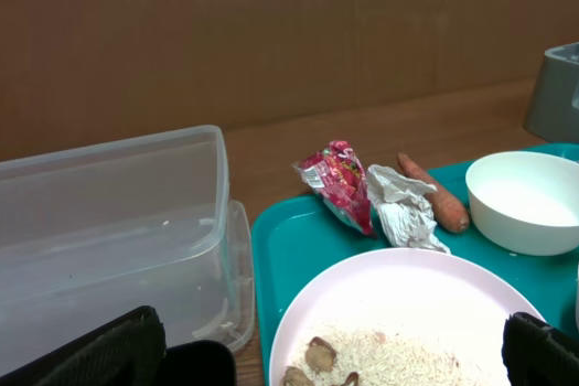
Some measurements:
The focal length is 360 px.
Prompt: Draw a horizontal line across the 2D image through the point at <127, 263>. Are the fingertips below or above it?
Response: In the 2D image, the fingertips are below the point at <127, 263>.

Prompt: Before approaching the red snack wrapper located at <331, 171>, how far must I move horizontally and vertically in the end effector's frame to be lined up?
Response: Shift 0.3 cm to the left and 7.1 cm down.

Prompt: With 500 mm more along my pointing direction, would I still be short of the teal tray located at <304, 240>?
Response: no

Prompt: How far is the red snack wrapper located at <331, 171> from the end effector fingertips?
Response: I estimate 30.0 cm.

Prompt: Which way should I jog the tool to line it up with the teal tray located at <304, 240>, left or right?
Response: Going by the photo, left.

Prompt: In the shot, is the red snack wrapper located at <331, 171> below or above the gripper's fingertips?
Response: In the shot, the red snack wrapper located at <331, 171> is above the gripper's fingertips.

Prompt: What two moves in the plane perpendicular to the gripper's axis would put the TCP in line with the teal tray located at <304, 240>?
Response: In the gripper's own frame, pointing the fingers straight at the teal tray located at <304, 240> calls for a shift of 2.8 cm to the left and 12.0 cm down.

